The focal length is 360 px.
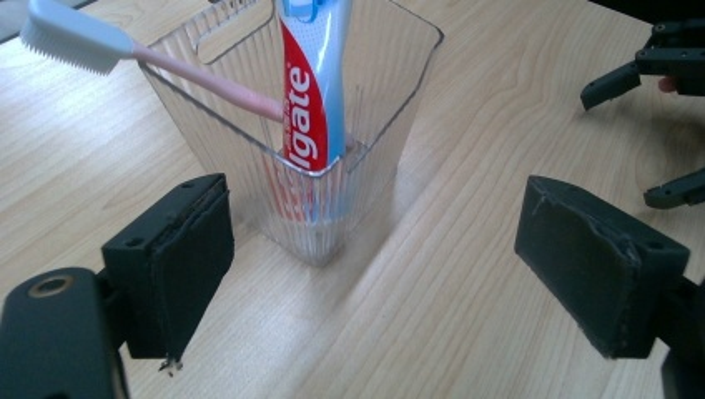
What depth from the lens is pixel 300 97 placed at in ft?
0.563

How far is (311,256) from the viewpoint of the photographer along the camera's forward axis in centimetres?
20.9

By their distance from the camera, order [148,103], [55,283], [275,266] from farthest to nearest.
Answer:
[148,103], [275,266], [55,283]

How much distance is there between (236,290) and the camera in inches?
8.29

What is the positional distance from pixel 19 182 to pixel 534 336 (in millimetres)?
342

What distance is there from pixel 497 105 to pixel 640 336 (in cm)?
26.5

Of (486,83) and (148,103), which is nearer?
(148,103)

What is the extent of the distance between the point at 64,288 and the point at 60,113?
11.14 inches

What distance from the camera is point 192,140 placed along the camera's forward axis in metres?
0.171

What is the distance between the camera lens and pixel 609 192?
0.863 ft

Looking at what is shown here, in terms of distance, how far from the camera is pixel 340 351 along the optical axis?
0.644 ft

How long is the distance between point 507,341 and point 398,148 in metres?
0.128

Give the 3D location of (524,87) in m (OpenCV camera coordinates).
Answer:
(0.152, -0.100, 0.318)

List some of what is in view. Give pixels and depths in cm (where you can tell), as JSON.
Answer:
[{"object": "pink-handled toothbrush", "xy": [125, 54], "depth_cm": 12.8}, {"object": "clear plastic cup", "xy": [366, 167]}]

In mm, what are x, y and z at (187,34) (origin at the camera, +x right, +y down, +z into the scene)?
(-73, -74, 159)

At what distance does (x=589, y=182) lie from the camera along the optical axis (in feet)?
0.876

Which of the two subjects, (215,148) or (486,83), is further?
(486,83)

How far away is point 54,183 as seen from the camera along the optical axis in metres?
0.241
